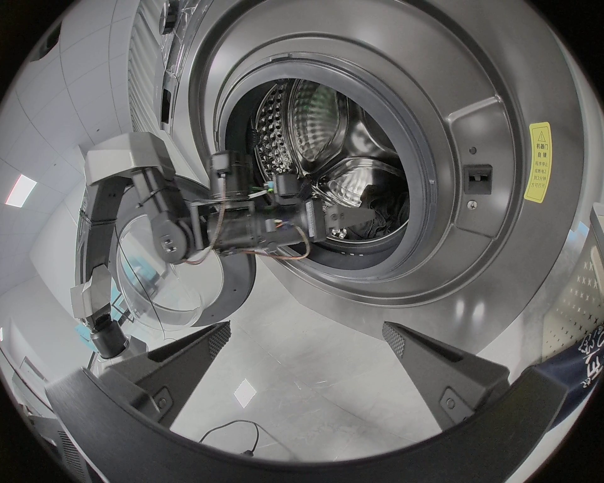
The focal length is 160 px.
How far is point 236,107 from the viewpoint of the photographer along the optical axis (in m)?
0.150

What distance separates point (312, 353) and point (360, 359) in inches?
6.20

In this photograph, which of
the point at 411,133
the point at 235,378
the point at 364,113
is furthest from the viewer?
the point at 235,378

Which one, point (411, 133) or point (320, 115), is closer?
point (411, 133)

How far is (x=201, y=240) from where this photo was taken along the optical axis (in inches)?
7.35

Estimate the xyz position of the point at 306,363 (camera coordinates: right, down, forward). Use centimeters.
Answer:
(1.5, 39.2, 45.2)

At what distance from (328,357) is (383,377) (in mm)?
174

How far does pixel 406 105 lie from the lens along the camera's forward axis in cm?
7.6

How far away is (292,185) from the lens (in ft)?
0.692

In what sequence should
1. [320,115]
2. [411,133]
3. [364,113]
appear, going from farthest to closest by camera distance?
[320,115], [364,113], [411,133]

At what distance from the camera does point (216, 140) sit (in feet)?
0.694

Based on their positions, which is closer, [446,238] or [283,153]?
[446,238]

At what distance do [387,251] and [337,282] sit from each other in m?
0.128

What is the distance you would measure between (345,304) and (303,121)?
1.691 ft

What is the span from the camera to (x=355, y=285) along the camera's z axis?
0.951 feet

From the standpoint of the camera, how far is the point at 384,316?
0.934 feet

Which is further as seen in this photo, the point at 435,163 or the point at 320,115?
the point at 320,115

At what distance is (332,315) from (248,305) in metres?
0.509

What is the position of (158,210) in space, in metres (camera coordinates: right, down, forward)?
(-0.183, -0.040, 0.164)

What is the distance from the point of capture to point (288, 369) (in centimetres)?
45.9

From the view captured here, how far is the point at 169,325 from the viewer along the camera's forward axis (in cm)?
29.8

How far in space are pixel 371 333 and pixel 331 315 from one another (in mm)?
138

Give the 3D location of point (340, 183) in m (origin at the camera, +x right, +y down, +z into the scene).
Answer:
(0.122, -0.186, 0.494)
